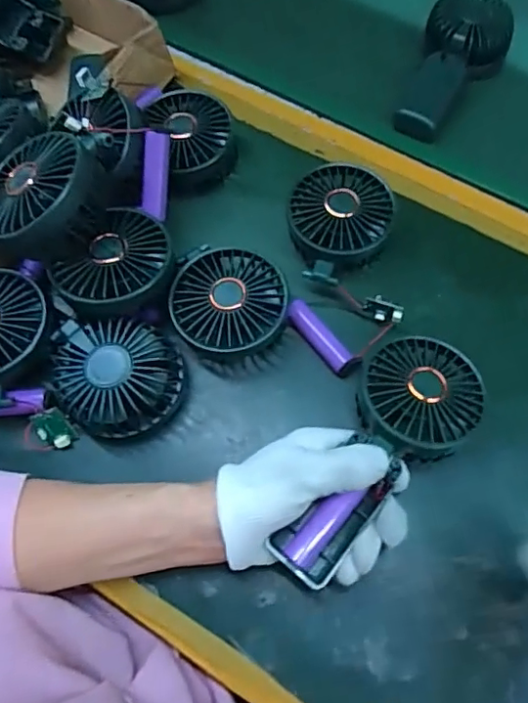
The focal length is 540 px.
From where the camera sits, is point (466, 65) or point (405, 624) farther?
point (466, 65)

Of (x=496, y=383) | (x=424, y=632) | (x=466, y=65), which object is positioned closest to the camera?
(x=424, y=632)

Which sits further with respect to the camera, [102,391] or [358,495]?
[102,391]

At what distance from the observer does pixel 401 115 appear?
493 mm

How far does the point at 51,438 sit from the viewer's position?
414mm

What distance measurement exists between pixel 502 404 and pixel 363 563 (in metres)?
0.161

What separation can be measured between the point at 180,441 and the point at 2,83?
0.376 meters

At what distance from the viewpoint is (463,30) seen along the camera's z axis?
51.2 cm

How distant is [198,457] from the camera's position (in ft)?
1.334

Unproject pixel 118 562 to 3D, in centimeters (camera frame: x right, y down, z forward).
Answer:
(-8.5, 12.8, 34.5)

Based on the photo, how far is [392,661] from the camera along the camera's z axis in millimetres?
346

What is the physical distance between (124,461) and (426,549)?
226mm

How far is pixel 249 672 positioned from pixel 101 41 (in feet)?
1.891

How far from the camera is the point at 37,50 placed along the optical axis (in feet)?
1.726

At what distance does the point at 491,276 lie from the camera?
43.2 cm

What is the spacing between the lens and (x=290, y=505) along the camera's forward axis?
0.320 meters

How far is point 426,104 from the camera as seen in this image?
50.7 centimetres

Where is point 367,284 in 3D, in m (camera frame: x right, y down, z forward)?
(0.086, -0.054, 0.433)

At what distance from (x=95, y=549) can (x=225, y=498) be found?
0.281ft

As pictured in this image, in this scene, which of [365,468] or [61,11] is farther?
[61,11]

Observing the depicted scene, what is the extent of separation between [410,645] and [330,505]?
0.353ft

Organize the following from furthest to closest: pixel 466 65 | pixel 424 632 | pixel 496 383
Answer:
1. pixel 466 65
2. pixel 496 383
3. pixel 424 632

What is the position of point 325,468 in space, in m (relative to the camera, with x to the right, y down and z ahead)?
(0.038, 0.071, 0.326)
